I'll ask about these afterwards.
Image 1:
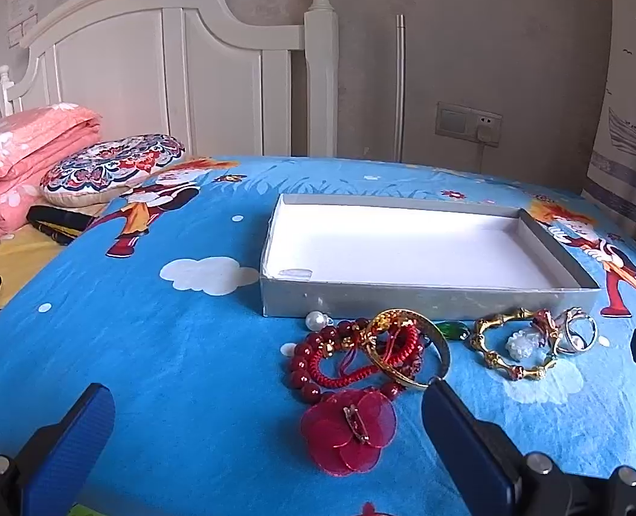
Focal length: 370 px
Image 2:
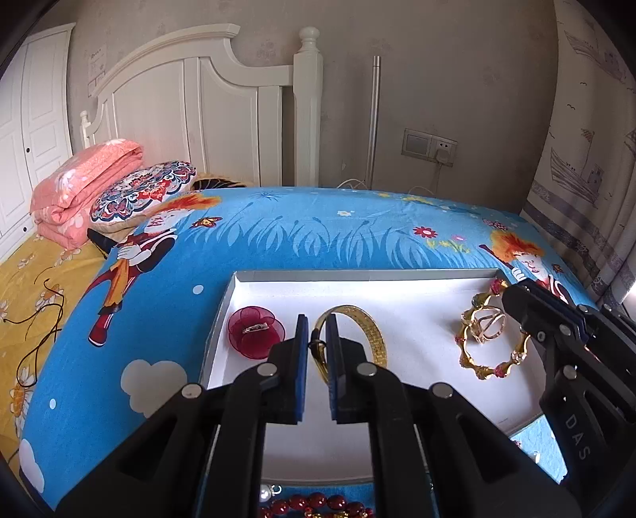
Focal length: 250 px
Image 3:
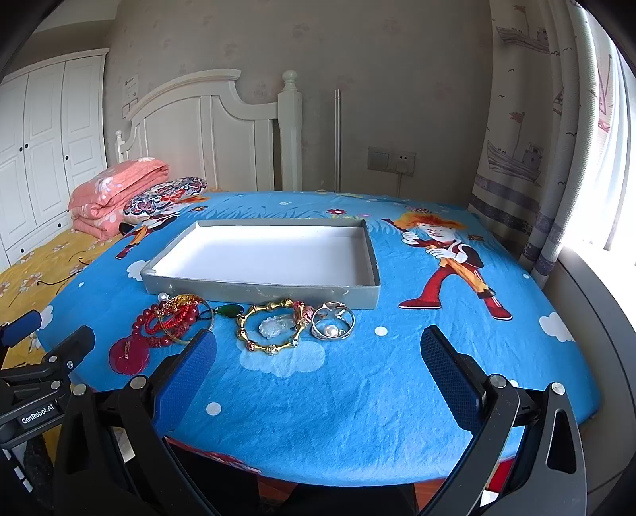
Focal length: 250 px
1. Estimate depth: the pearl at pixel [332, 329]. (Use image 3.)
0.220 meters.
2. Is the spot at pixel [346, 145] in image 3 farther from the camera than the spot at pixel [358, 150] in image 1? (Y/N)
N.
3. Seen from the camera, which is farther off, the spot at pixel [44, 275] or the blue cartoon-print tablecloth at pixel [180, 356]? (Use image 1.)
The spot at pixel [44, 275].
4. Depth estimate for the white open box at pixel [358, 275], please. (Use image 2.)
0.225 meters.
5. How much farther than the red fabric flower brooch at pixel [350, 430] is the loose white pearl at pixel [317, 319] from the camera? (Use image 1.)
0.089 meters.
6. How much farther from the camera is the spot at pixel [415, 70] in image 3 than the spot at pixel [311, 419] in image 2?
0.469 meters.
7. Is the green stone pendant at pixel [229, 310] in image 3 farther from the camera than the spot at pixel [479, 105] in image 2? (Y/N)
N.
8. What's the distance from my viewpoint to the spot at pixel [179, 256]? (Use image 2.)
0.278 meters.
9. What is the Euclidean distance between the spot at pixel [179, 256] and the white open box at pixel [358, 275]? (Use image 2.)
0.221 meters.
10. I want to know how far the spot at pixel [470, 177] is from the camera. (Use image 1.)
0.619 meters.
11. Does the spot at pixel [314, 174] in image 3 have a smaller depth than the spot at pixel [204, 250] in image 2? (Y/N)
N.
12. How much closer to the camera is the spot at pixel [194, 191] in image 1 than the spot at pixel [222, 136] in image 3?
0.458 meters.
